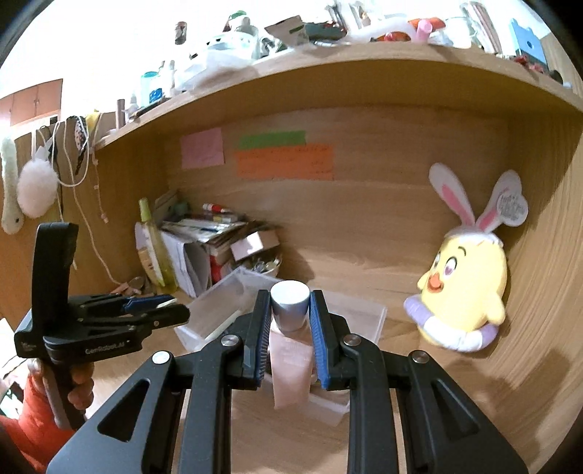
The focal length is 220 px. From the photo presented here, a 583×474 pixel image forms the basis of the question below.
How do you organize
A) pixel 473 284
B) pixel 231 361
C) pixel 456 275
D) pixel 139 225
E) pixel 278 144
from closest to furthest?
pixel 231 361
pixel 473 284
pixel 456 275
pixel 278 144
pixel 139 225

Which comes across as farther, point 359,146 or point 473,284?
point 359,146

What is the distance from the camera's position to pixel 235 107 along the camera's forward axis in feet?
0.92

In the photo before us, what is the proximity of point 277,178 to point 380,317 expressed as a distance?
311 millimetres

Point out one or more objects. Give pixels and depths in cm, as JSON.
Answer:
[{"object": "shelf", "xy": [328, 55], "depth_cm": 12.4}, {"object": "grey cap", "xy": [290, 305], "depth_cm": 10.9}, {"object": "bin", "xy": [364, 314], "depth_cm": 30.1}]

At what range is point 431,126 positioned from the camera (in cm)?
26.7

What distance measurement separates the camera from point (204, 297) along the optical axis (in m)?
0.33

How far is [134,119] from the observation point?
23.4 cm

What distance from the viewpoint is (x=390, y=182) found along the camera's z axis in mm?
340

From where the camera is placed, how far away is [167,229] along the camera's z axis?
44.6cm

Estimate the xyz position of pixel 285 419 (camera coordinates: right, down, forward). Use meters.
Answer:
(-0.002, 0.213, 0.210)

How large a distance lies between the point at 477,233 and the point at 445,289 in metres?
0.09

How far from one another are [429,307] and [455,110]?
30.5 centimetres

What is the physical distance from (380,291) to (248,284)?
264mm

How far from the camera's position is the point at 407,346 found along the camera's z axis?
28.7 centimetres

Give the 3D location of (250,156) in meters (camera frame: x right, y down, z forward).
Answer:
(-0.076, -0.176, 0.434)

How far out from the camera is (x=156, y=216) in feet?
1.53

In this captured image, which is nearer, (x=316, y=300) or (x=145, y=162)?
(x=316, y=300)
